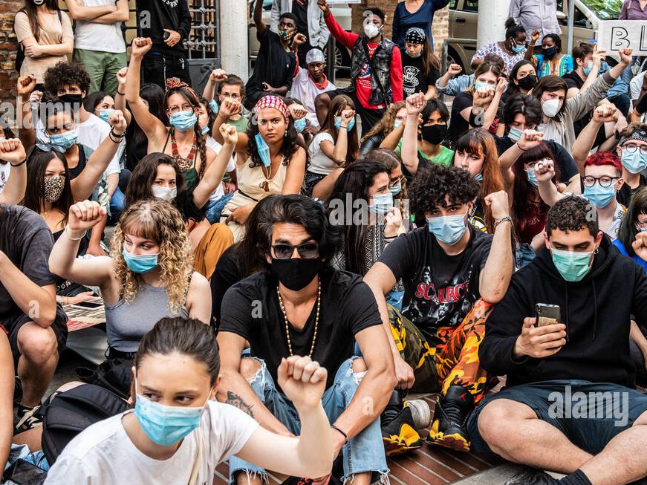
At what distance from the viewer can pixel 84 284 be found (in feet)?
14.7

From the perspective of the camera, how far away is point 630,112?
8.45 meters

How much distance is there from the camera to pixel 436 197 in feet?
16.3

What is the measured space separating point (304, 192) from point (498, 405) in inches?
137

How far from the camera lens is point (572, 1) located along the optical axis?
1131 cm

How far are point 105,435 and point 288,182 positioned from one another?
12.9 feet

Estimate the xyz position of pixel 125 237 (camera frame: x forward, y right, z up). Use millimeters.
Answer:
(4405, -912, 24)

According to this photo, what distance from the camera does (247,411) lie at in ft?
12.9

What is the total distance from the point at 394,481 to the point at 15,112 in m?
6.34

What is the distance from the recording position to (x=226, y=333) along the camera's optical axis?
4109 mm

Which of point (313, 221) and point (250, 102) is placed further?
point (250, 102)

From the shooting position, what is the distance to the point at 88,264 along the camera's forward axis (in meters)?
4.45

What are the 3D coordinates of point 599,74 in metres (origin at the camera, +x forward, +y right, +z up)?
(8.87, 2.62, 1.59)

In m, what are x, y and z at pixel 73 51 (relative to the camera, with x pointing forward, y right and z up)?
(9.73, -2.53, 1.94)

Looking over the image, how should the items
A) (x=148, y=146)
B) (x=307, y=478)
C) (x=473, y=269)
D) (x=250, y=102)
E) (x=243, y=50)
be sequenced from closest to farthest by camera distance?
(x=307, y=478) → (x=473, y=269) → (x=148, y=146) → (x=250, y=102) → (x=243, y=50)

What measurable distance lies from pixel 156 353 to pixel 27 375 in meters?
2.09

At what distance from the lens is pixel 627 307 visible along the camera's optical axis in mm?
4299

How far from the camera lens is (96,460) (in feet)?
9.13

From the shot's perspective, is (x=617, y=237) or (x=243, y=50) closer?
(x=617, y=237)

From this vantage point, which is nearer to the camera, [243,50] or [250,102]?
[250,102]

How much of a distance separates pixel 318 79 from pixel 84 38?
2482 millimetres

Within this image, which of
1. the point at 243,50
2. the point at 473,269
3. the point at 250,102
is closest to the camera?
the point at 473,269

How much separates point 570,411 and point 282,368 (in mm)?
2038
